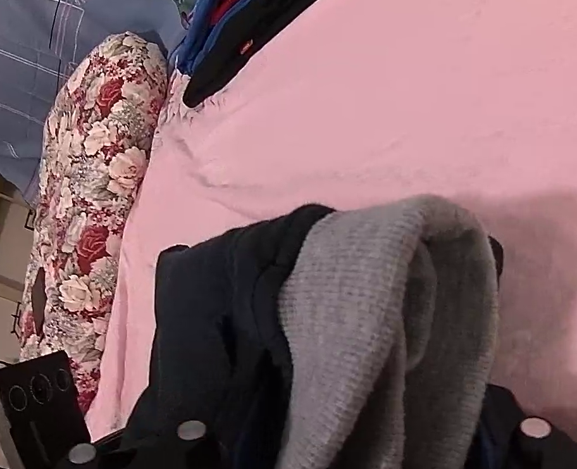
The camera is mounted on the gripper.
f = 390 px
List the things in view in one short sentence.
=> A grey and black cloth is bunched up over a pink surface, with floral fabric on the left, some blue and black fabric at the top, and black gripper parts along the bottom.
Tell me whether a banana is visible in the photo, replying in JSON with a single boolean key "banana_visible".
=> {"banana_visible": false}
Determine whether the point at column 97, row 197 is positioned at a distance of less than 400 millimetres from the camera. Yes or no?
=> No.
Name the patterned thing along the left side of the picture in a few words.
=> Fabric with red and cream flowers
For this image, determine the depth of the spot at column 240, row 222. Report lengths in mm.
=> 289 millimetres.
